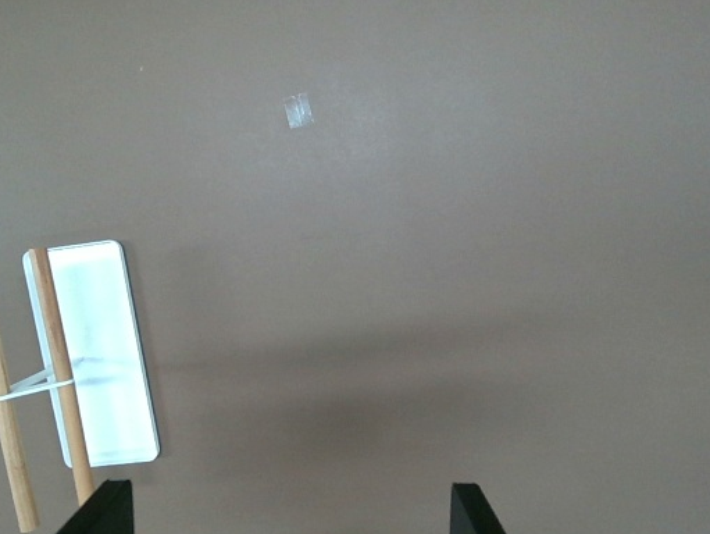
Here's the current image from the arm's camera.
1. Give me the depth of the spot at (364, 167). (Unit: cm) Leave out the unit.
53.2
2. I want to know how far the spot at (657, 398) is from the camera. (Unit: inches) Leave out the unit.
21.6
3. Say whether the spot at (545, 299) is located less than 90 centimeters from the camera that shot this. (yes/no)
yes
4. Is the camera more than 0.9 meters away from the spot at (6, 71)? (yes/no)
no
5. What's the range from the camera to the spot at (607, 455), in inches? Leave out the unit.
21.9
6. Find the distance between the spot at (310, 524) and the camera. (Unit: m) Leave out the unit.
0.569
